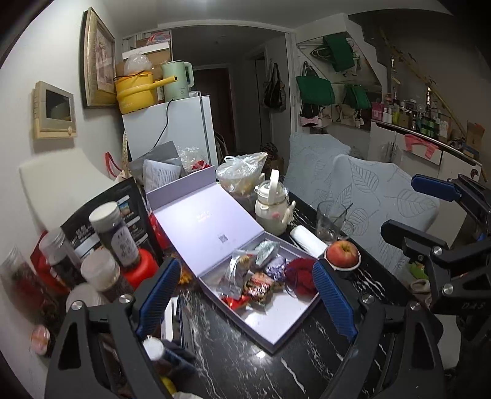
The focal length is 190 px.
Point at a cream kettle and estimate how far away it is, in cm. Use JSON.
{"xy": [273, 212], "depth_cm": 51.7}
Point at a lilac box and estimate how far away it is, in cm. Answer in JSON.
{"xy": [203, 222], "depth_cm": 48.8}
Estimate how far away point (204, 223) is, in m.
0.49
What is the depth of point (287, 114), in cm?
202.8
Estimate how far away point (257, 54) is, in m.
2.19
